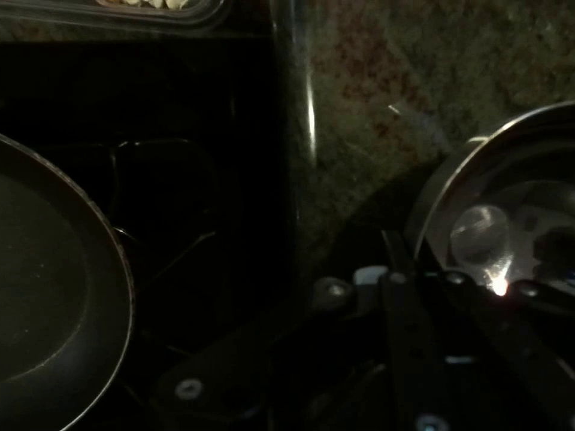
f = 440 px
point (562, 44) vs point (43, 36) nearer: Point (562, 44)
point (58, 219) distance to camera: 11in
point (86, 382) distance to camera: 11in
camera-to-point (322, 293) distance: 5in
farther item, point (21, 32) vs point (389, 249): Point (21, 32)
distance between point (86, 382) and point (43, 36): 9in
estimated 3D distance, point (562, 44) to point (21, 32): 12in
